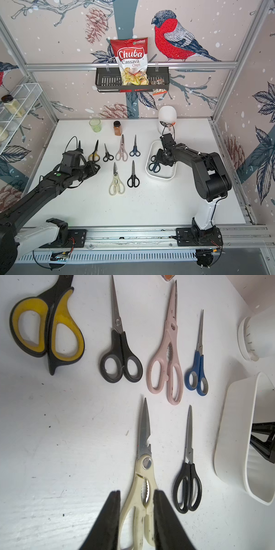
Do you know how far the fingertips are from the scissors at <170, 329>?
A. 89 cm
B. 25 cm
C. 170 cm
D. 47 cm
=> B
